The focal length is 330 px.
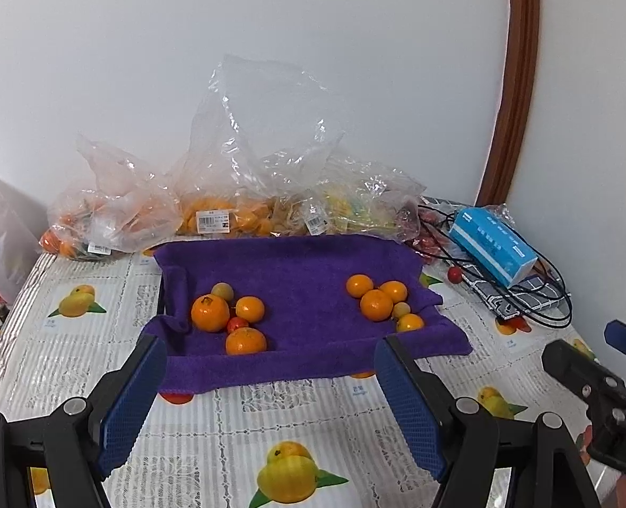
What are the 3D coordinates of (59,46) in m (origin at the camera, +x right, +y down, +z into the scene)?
(-0.413, -0.359, 0.340)

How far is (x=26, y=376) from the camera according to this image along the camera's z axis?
0.790 ft

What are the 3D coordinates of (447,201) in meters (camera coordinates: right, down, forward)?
(0.314, -0.120, 0.707)

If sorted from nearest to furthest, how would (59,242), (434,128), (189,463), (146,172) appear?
(189,463) < (146,172) < (59,242) < (434,128)

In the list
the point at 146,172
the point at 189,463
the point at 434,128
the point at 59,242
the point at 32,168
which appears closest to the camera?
the point at 189,463

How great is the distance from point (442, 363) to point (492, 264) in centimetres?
22.8

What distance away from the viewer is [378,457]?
26.0cm

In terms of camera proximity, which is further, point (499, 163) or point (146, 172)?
point (499, 163)

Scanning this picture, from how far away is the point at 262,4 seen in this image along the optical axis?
1.368 ft

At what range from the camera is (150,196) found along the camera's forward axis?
1.225ft

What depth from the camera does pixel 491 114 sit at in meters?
0.64

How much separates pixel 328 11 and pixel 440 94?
0.941 feet

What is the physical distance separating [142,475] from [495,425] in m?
0.28

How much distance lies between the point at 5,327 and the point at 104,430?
1.396ft

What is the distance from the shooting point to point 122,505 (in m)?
0.17

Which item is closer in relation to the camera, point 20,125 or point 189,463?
point 189,463

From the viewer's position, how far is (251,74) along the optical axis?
36.7 centimetres

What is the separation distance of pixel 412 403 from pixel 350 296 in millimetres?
350

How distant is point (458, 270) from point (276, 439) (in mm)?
380

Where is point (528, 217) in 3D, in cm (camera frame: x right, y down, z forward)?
(50.9, -8.2, 64.0)

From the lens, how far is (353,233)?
20.22 inches

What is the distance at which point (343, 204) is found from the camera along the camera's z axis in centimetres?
49.4

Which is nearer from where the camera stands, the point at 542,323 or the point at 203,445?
the point at 203,445
